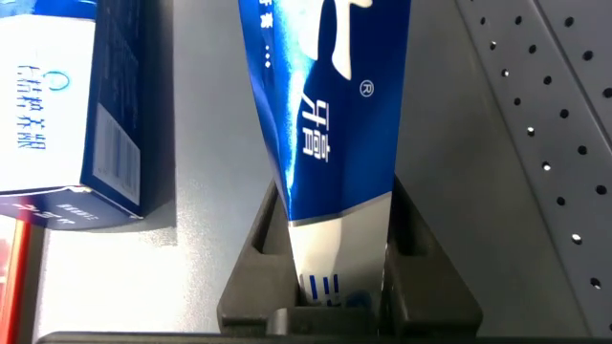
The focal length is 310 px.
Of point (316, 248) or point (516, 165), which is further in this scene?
point (516, 165)

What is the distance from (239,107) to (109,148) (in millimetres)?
83

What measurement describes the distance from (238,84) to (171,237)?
4.04 inches

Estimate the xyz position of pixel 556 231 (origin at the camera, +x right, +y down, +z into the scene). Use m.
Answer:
(0.163, 0.037, 0.202)

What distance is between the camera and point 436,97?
235mm

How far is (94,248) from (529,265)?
9.81 inches

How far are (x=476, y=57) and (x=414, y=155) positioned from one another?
0.119 meters

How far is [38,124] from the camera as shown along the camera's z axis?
111mm

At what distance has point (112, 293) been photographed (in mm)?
153

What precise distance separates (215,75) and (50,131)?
110mm

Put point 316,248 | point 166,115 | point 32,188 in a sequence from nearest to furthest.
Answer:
point 316,248 < point 32,188 < point 166,115

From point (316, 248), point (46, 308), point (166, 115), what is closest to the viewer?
point (316, 248)

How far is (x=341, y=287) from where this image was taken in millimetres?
84

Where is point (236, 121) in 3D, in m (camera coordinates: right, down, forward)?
(-0.040, -0.032, 0.195)

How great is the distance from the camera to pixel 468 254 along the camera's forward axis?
19.1cm

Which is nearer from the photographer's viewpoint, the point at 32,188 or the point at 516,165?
the point at 32,188

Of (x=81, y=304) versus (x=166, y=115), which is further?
(x=166, y=115)

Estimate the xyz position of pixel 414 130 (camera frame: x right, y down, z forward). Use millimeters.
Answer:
(78, -30, 219)

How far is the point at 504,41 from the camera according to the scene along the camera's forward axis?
235 millimetres

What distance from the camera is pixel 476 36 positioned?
0.257 m

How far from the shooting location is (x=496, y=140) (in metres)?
0.230

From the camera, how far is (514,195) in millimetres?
215

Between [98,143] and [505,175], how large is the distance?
242 mm
